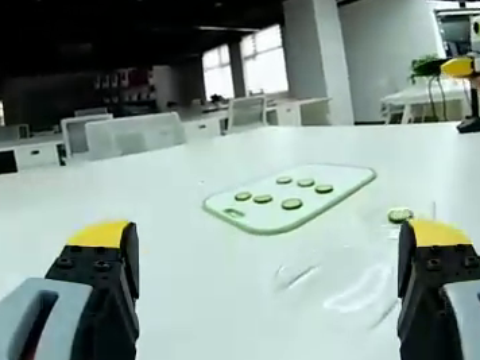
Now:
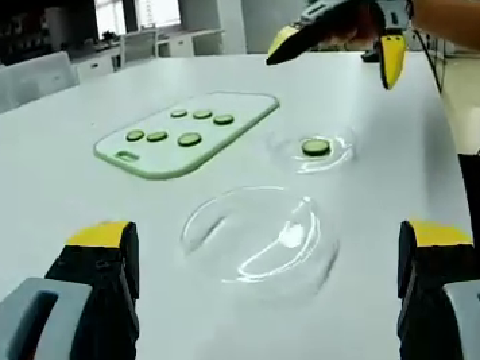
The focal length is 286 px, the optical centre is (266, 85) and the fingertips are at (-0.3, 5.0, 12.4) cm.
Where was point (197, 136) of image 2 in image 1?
[299, 202]
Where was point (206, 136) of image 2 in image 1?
[307, 202]
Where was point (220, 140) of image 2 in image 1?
[319, 206]
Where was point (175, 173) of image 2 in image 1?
[277, 231]
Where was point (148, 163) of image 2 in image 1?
[253, 221]
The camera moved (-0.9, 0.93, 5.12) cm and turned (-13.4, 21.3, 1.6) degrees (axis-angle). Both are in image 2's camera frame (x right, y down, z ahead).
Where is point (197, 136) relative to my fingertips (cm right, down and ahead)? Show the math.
In image 1: (299, 202)
Lens distortion: small
Corrected for the turn = (299, 202) rotated by (13.4, -21.3, -1.6) degrees = (194, 131)
Disparity in y = 131 - 136 = -5 px, too small to triangulate
Estimated depth ≈ 36.3 cm
Right of the camera ≈ -9.0 cm
Down from the camera ≈ 6.7 cm
From the fingertips = (right, down, depth) - fingertips = (-9.0, 6.7, 36.3) - (-0.3, 5.0, 12.4) = (-8.7, 1.7, 23.9) cm
Between the fingers? no
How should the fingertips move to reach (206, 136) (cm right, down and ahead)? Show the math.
In image 1: (307, 202)
Lens distortion: small
Corrected for the turn = (307, 202) rotated by (13.4, -21.3, -1.6) degrees = (202, 130)
Disparity in y = 130 - 136 = -6 px, too small to triangulate
Estimated depth ≈ 37.1 cm
Right of the camera ≈ -7.9 cm
Down from the camera ≈ 6.8 cm
From the fingertips = (right, down, depth) - fingertips = (-7.9, 6.8, 37.1) - (-0.3, 5.0, 12.4) = (-7.6, 1.8, 24.7) cm
Between the fingers? no
